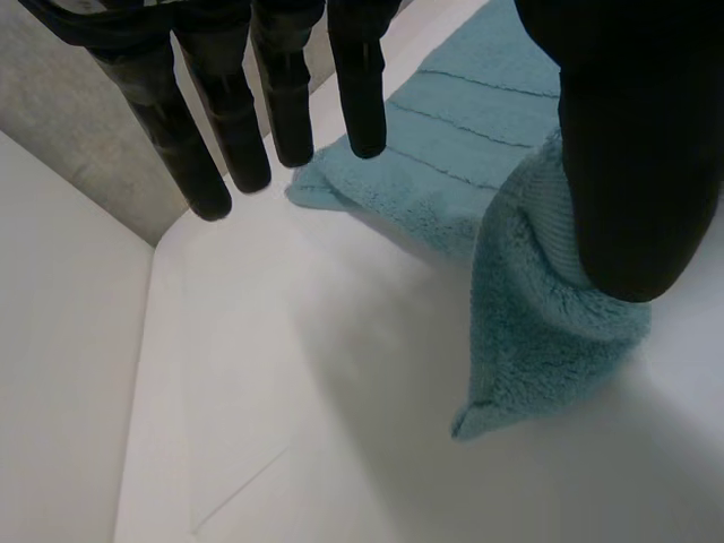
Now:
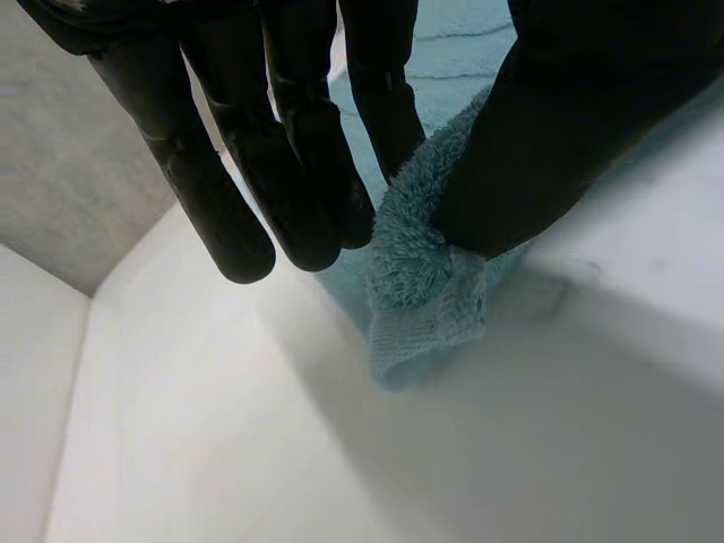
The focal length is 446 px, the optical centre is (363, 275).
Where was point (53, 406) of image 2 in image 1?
[125, 340]
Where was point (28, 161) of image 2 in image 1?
[110, 122]
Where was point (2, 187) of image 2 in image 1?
[88, 144]
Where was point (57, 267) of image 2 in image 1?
[127, 217]
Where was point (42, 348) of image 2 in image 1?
[116, 290]
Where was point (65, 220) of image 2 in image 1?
[136, 176]
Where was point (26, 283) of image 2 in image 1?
[103, 231]
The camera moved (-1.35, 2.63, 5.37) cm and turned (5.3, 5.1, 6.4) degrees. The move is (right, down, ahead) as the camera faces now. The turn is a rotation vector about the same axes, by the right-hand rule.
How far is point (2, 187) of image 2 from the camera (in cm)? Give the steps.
In image 1: (88, 144)
Lens distortion: small
Corrected for the turn = (88, 144) rotated by (-5.3, -5.1, -6.4) degrees = (25, 216)
Parallax in y = 216 - 187 = 29 px
Pixels from centre = 216 - 275 = -59 px
Depth = (focal length × move down - pixels from centre × move ahead) / parallax = (446 × 2.63 - (-59) × 5.37) / 29 = (1172.98 - (-316.83)) / 29 = 1489.81 / 29 = 51.4 cm
